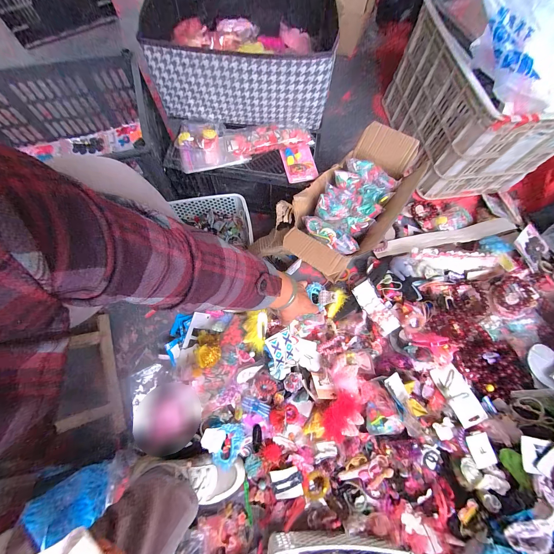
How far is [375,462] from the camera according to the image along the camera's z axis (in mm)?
551

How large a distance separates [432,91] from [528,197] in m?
0.48

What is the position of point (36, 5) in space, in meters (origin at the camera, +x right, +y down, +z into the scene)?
(-0.967, -1.093, 1.006)

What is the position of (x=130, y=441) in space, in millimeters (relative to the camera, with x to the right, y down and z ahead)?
(-342, 383, 581)

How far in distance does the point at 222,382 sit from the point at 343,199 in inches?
19.75

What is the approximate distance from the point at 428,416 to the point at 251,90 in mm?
853

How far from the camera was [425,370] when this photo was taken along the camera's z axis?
622 millimetres

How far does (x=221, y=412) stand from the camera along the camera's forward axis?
1.878ft

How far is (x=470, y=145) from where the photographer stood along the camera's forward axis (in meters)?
0.65

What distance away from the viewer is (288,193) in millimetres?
662

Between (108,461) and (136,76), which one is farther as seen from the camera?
(136,76)

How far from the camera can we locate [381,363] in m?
0.63

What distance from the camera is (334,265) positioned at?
0.53 m

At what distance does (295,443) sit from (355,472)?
13.9cm

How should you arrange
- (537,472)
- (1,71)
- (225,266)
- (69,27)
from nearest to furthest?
(225,266) → (537,472) → (1,71) → (69,27)

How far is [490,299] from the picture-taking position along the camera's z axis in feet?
1.98

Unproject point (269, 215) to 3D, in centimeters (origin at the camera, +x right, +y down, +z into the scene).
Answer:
(-2.3, -18.9, 76.5)

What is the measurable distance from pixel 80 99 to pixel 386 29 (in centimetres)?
115.0

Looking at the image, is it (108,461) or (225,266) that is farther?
(108,461)

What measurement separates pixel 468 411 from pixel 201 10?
4.134ft

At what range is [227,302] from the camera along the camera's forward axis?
1.131 feet

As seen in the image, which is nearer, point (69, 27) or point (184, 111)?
point (184, 111)

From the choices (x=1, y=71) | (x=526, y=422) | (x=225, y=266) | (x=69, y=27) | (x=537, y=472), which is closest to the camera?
(x=225, y=266)
